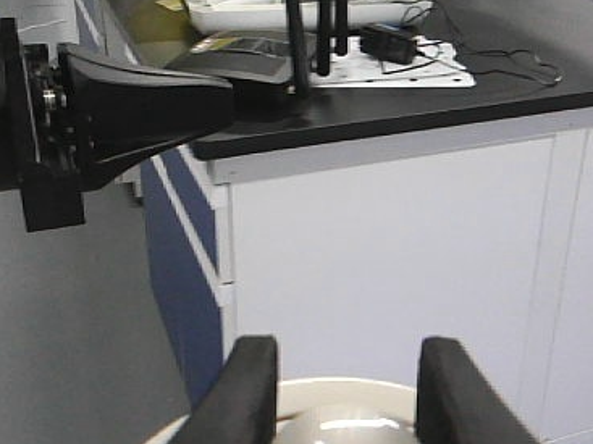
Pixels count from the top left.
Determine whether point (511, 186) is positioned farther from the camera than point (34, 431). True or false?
false
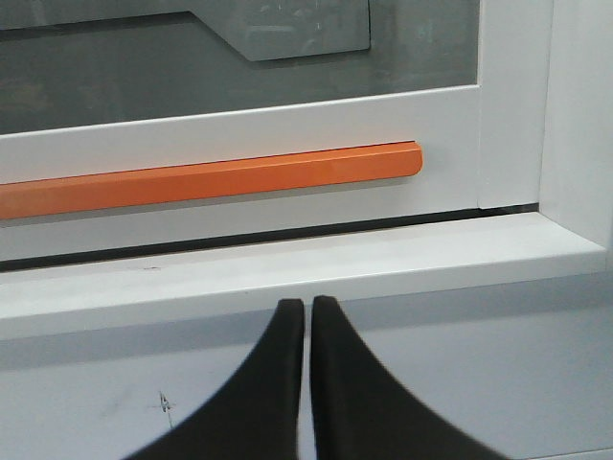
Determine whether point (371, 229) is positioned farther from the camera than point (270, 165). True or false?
true
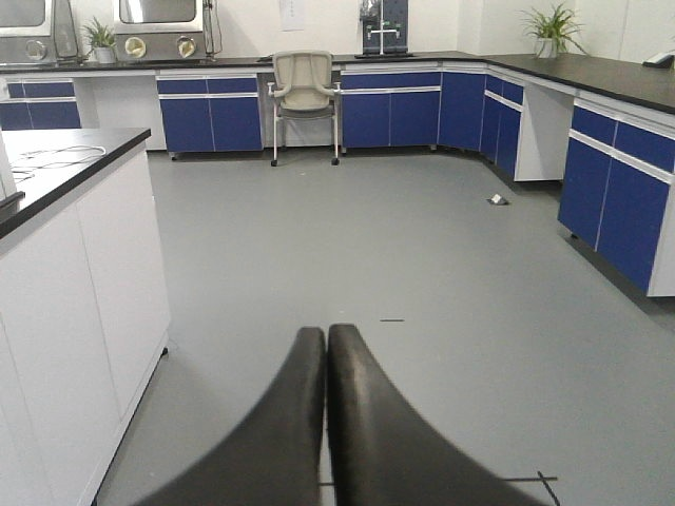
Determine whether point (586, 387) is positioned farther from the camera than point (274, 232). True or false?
false
